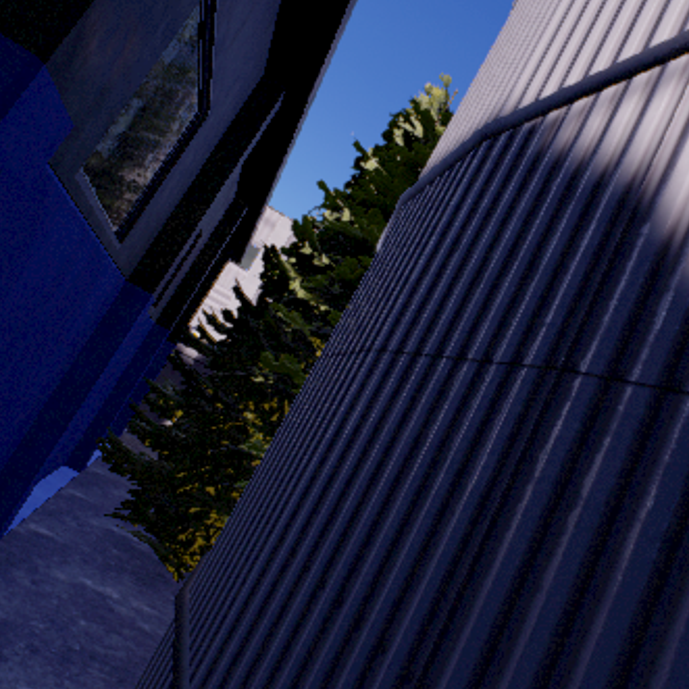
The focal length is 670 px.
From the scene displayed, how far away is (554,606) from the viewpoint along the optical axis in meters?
1.58

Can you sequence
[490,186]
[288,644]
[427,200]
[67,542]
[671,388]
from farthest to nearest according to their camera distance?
[67,542] > [427,200] > [490,186] > [288,644] > [671,388]

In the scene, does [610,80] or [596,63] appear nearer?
[610,80]

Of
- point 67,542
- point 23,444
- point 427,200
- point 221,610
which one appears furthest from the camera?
point 67,542

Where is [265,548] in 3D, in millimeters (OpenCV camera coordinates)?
(-327, 931, 3200)

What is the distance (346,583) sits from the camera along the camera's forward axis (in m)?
2.41

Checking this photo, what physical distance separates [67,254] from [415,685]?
7.71 metres

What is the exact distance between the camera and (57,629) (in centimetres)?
1081

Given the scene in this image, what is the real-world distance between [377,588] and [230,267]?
39.9 metres

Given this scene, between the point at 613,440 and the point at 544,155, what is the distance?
5.18 ft

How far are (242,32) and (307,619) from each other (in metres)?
9.41

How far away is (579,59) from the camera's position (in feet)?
9.85

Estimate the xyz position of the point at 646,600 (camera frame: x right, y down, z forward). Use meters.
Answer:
(0.68, 0.57, 1.40)

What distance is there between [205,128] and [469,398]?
10422 millimetres

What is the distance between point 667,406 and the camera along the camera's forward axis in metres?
1.59

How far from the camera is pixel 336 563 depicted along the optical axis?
255 cm

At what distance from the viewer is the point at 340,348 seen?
165 inches

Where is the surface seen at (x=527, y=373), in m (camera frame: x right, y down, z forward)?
(0.60, 0.09, 2.09)

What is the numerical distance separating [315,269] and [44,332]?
9600 millimetres

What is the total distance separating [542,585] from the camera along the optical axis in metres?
1.64

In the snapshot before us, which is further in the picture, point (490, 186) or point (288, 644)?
point (490, 186)

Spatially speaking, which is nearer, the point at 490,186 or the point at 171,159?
the point at 490,186

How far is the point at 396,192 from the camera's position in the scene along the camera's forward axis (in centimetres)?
1728
